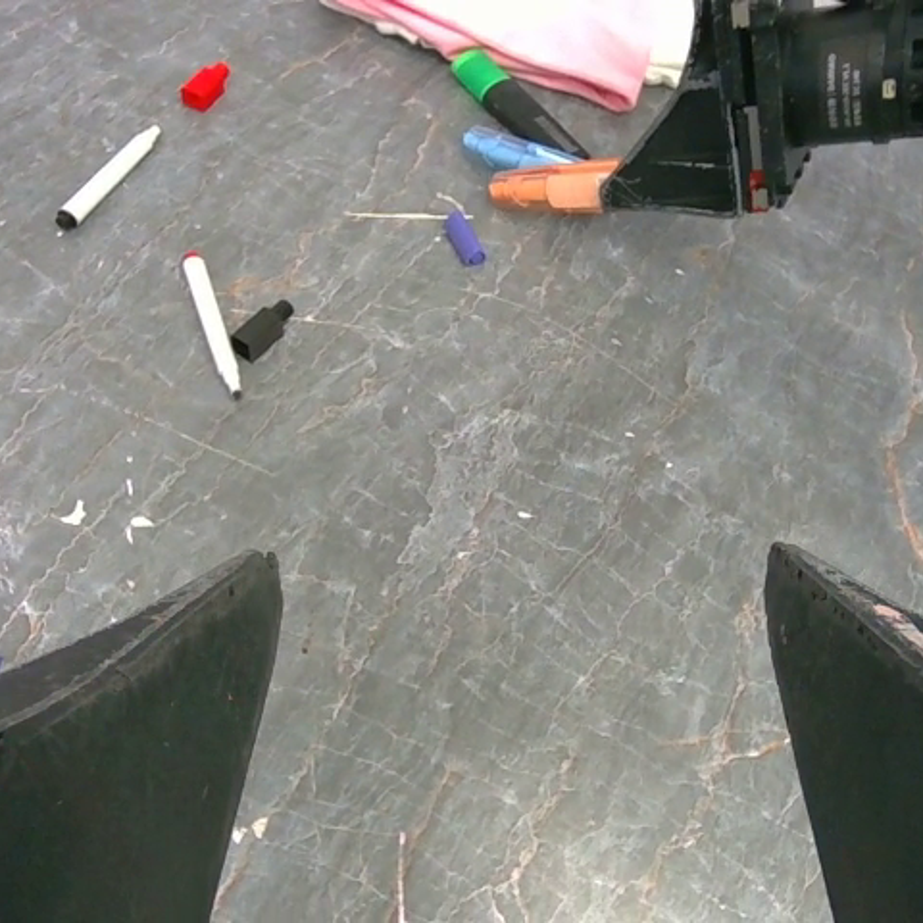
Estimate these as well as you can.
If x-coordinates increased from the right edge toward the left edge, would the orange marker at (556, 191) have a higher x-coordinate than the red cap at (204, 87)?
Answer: No
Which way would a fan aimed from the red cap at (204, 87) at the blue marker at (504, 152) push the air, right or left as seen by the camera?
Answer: Right
